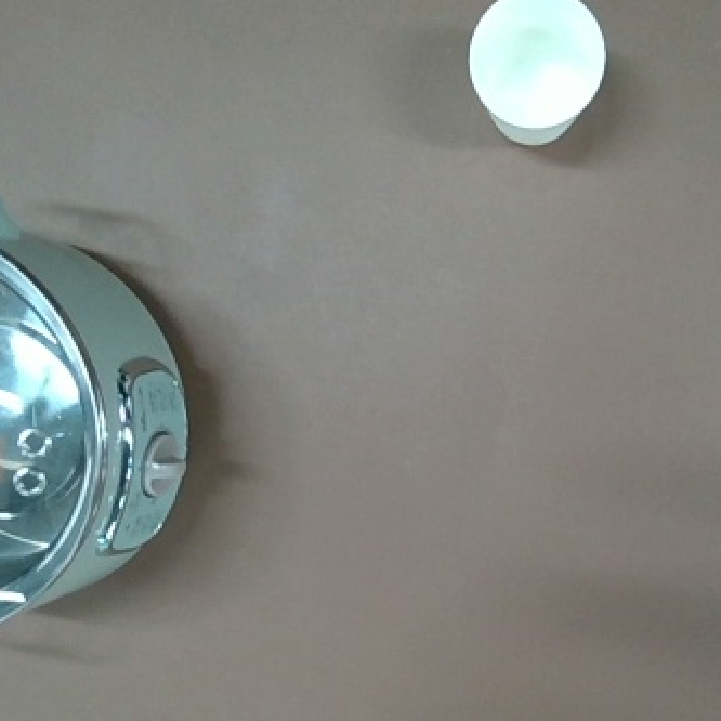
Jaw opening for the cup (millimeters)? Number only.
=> 77
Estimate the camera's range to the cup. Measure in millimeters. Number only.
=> 490
